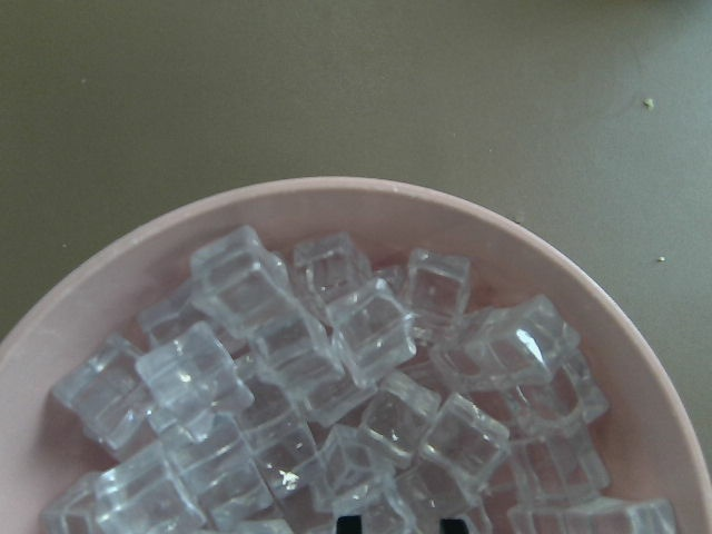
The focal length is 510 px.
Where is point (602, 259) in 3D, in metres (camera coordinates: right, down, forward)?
(0.121, -0.003, 0.253)

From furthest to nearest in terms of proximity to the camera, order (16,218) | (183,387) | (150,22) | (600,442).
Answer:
(150,22) → (16,218) → (600,442) → (183,387)

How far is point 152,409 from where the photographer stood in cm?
15.6

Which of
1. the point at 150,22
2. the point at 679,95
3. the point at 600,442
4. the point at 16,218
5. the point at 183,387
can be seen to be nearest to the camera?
the point at 183,387

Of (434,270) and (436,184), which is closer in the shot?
(434,270)

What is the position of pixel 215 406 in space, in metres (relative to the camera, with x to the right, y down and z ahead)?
(-0.042, 0.042, 0.152)

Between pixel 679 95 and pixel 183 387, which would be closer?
pixel 183 387

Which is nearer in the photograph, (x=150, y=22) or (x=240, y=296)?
(x=240, y=296)

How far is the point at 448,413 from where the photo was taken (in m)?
0.176

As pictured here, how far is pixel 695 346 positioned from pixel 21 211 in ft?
1.049

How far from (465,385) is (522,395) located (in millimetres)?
19

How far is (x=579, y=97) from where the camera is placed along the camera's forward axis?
0.873 ft

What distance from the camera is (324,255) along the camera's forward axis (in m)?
0.168

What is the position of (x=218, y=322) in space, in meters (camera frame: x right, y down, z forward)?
(-0.041, 0.017, 0.153)

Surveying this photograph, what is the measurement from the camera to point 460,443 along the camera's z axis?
0.175 meters

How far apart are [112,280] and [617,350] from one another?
0.465ft

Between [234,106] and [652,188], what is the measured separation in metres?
0.213

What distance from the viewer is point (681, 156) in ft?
0.880

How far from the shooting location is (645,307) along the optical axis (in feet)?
0.826

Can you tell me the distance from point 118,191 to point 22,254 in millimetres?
47

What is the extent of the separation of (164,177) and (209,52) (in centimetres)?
6.5

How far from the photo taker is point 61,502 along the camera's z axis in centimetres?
15.5

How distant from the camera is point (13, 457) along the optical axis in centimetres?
14.0
